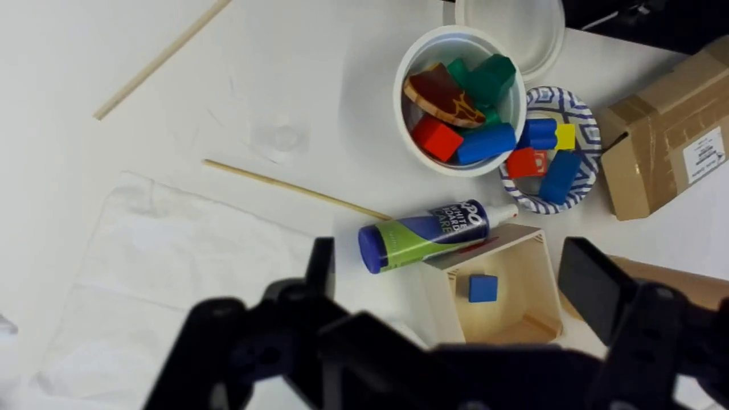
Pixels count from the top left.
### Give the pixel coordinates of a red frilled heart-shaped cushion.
No red frilled heart-shaped cushion in this image.

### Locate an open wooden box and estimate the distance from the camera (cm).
(507,285), 51 cm

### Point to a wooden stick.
(297,189)

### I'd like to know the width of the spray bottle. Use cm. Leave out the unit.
5

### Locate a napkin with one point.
(188,273)

